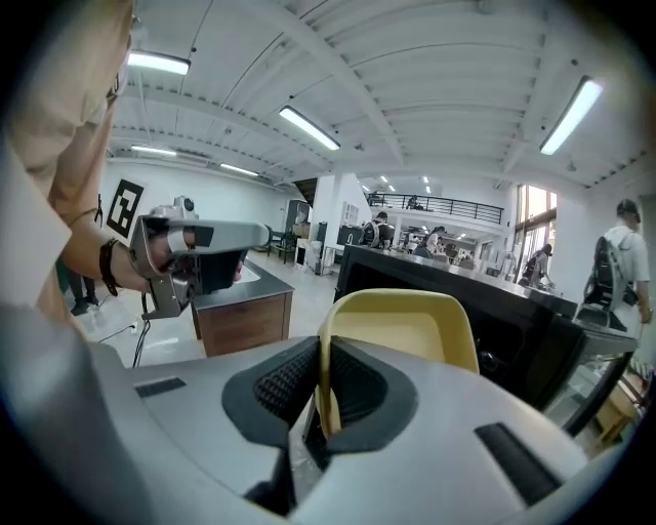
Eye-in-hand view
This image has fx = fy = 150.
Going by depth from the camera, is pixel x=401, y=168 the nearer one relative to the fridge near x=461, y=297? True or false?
false

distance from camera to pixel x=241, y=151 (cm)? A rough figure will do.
320 cm, roughly.

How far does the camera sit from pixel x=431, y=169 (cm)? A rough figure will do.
That's 227 cm.

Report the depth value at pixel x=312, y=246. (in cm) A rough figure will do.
Depth: 378 cm.

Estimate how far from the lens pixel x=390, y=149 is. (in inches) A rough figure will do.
Somewhere near 97 in.

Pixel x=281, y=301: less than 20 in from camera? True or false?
false

